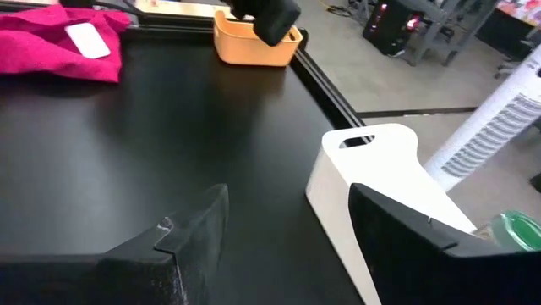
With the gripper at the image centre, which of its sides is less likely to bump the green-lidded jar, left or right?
left
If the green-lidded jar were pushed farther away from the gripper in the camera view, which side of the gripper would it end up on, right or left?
right
